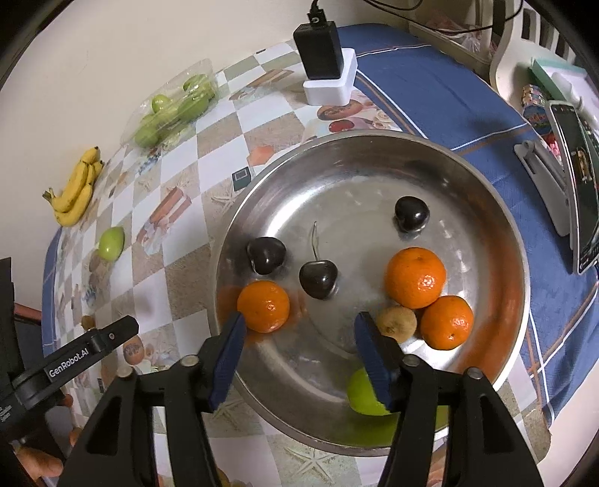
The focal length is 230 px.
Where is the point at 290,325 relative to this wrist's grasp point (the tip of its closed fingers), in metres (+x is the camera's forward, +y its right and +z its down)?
(0.040, -0.007, 0.015)

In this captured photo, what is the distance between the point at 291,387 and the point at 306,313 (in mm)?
58

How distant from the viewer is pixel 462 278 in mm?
140

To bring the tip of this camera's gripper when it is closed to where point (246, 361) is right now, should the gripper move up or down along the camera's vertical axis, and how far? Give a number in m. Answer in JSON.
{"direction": "down", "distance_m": 0.037}

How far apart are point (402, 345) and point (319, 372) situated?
0.209 ft

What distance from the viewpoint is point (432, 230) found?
15.6cm

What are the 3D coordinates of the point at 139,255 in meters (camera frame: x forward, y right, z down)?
(0.242, -0.201, -0.003)

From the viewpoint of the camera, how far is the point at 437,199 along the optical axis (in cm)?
15.6

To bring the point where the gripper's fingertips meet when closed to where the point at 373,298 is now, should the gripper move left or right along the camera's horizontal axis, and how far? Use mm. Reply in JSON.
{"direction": "right", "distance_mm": 53}

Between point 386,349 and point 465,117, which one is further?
point 465,117

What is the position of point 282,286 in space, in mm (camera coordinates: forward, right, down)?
(178, -13, 23)

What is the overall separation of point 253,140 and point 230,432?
0.30 m

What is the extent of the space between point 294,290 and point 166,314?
0.14 meters

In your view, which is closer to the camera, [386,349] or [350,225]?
[386,349]

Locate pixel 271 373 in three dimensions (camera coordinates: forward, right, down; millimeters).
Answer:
(152, -20, 85)

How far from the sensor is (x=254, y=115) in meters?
0.25

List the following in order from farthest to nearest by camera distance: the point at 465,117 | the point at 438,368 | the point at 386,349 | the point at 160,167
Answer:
the point at 160,167 → the point at 465,117 → the point at 438,368 → the point at 386,349

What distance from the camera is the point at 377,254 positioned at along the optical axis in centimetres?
16.5

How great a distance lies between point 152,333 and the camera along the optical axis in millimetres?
206

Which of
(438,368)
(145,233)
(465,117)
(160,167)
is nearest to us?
(438,368)

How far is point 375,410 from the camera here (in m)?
0.11

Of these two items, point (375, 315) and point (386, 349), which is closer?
point (386, 349)

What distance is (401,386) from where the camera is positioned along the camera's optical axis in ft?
0.21

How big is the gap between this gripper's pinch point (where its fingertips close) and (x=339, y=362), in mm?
54

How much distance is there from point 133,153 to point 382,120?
0.44 metres

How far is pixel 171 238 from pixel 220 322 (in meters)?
0.13

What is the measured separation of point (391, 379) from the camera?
66 millimetres
